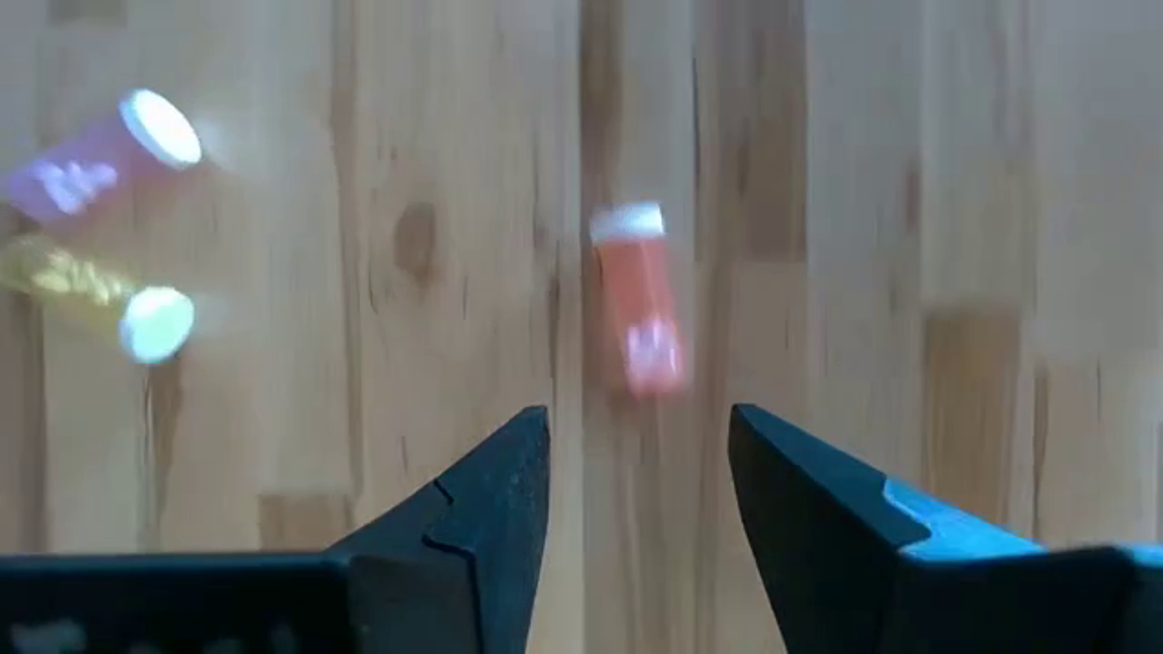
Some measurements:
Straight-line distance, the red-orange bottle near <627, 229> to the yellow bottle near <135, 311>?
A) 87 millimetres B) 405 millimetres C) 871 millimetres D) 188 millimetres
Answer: D) 188 millimetres
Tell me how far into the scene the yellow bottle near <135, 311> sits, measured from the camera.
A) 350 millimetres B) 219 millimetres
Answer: B) 219 millimetres
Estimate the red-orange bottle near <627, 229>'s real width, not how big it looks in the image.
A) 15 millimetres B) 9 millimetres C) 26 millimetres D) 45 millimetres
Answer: C) 26 millimetres
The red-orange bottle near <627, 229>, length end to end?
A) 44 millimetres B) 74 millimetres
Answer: B) 74 millimetres
